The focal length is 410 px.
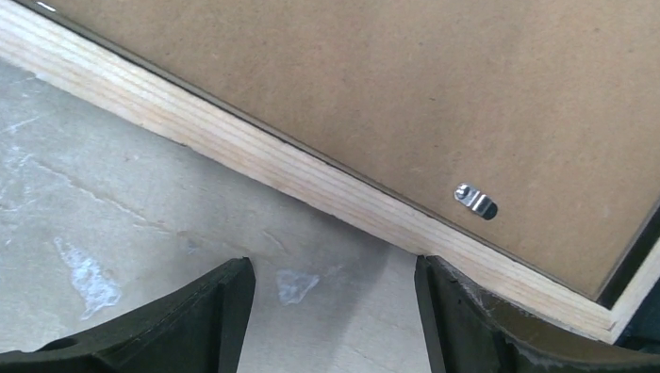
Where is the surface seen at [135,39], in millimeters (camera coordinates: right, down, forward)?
(-55, -42, 119)

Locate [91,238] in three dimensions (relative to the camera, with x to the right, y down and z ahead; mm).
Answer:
(-78, 17, 138)

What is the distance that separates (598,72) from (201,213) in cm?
16.4

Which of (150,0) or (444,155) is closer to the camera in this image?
(150,0)

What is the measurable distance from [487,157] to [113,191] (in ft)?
0.442

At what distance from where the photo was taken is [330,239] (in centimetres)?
15.8

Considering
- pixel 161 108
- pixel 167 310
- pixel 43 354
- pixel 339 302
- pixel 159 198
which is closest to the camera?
pixel 43 354

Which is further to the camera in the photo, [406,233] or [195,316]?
[406,233]

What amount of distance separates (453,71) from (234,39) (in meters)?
0.075

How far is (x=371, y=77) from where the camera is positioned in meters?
0.138

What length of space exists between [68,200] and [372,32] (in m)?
0.112

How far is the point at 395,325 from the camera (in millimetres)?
177

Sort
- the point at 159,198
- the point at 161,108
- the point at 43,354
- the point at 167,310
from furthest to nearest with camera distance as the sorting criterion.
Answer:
1. the point at 159,198
2. the point at 161,108
3. the point at 167,310
4. the point at 43,354

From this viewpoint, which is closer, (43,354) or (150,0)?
(43,354)

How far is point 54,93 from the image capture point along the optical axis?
0.125 meters

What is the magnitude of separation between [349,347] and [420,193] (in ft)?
0.246

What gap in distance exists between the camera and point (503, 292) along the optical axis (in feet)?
0.542

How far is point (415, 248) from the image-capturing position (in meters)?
0.151

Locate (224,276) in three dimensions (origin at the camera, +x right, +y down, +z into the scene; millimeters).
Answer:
(-31, 27, 122)

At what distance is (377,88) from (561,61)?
0.077m

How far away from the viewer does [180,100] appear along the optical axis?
0.118 meters

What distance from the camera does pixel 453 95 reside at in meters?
0.146

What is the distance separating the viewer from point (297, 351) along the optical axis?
0.552 feet
